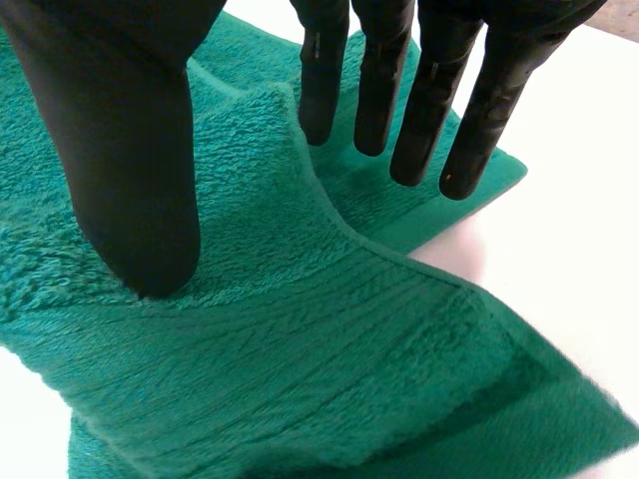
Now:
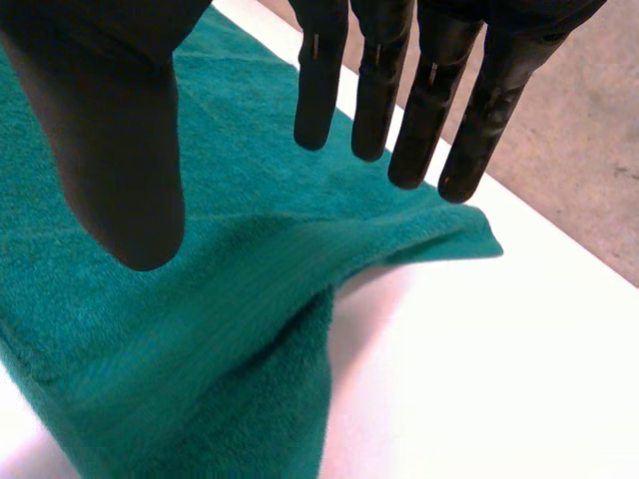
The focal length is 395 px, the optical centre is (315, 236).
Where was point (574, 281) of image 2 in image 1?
out of view
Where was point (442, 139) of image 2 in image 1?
[606, 32]
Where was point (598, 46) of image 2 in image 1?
out of view
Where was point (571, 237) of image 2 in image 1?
out of view
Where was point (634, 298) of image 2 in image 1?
out of view
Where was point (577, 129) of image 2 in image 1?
out of view
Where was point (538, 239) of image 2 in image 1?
out of view
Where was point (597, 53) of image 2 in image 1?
out of view
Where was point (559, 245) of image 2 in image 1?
out of view
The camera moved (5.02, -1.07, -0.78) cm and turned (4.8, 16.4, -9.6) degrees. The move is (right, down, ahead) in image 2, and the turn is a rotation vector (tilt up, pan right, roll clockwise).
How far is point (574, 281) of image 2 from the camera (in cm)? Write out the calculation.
Same point in image 1: out of view, so can't triangulate
Depth ≈ 44.1 cm
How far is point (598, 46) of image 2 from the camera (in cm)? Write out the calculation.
Same point in image 1: out of view, so can't triangulate
Depth ≈ 48.9 cm
